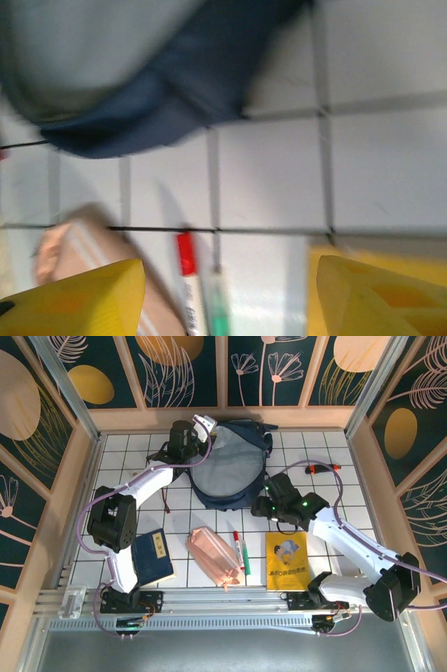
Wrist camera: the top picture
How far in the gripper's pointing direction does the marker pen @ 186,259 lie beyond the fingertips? 11.9 cm
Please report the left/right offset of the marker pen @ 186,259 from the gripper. left by 3.6 cm
